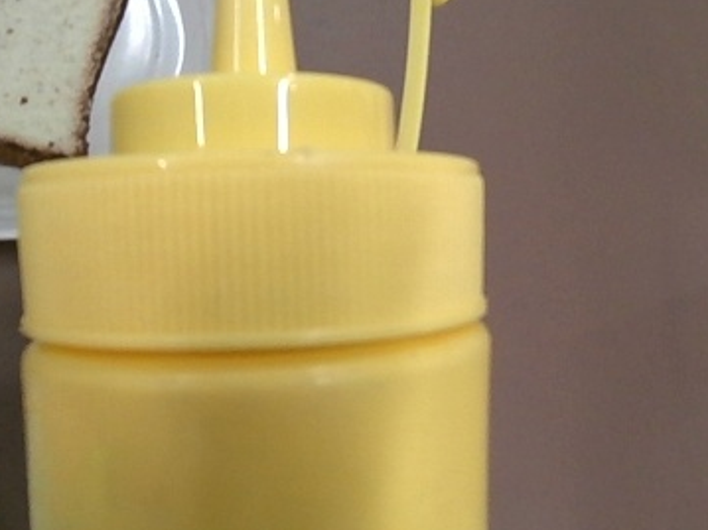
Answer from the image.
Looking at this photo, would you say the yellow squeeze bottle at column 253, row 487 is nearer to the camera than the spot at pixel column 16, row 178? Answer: yep
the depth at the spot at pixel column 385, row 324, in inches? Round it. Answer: The camera is 3 inches from the spot at pixel column 385, row 324.
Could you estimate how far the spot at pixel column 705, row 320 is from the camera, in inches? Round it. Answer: I'd say 14 inches.
